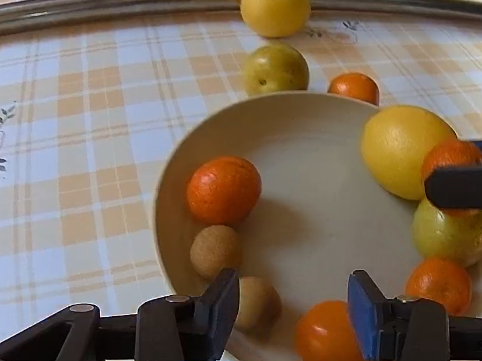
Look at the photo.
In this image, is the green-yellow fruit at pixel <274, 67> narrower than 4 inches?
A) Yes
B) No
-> A
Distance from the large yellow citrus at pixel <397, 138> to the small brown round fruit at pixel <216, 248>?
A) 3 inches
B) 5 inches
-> B
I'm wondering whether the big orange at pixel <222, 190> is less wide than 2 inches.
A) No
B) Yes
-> B
